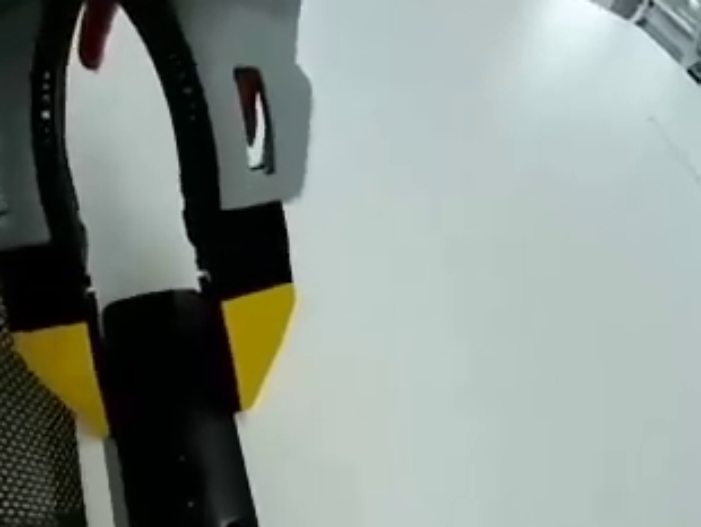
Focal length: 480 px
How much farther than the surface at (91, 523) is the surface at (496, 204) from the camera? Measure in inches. 5.6 in
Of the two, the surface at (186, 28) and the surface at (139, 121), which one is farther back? the surface at (139, 121)
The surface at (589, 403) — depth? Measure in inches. 7.7 in
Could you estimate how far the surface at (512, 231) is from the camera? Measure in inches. 9.7 in
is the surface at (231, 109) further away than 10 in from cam no
